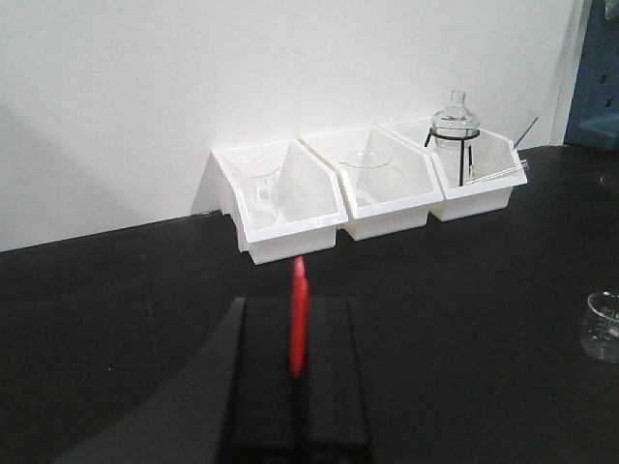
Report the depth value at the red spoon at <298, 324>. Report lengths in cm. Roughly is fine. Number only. 10
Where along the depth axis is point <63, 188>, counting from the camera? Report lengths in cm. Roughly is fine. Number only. 76
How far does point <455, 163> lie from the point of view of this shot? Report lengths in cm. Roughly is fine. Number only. 79
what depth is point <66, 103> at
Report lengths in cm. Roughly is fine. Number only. 71
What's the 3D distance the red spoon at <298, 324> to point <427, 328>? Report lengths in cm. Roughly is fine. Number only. 50
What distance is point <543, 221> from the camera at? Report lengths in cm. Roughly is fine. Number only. 77
